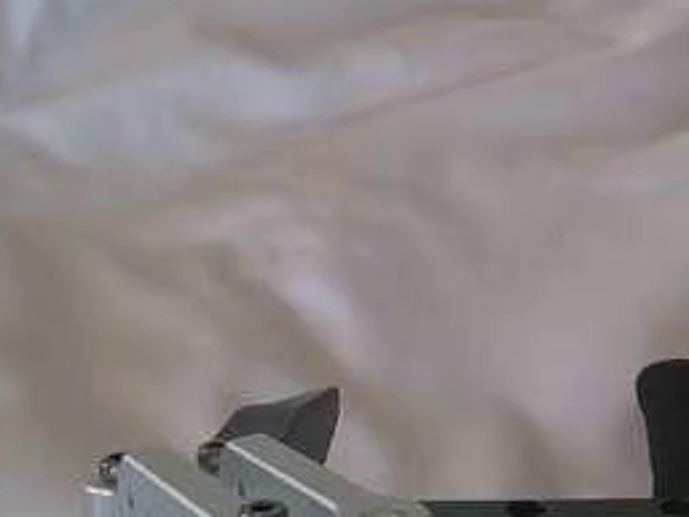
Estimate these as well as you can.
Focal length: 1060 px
At what distance from the camera does the surface at (365, 419) appear, in centimeters? Tell me briefly.

Depth: 27.8 centimeters.

What is the distance between the camera and the surface at (561, 344), in centimeters? Tell me briefly.

Somewhere near 31.8 centimeters.

The surface at (164, 314) and the surface at (644, 218): which of them is farther from the lens? Tell me briefly.

That's the surface at (644, 218).

At what distance from the camera does the surface at (524, 175) appear, in centimeters? Tell me briefly.

Roughly 38.0 centimeters.

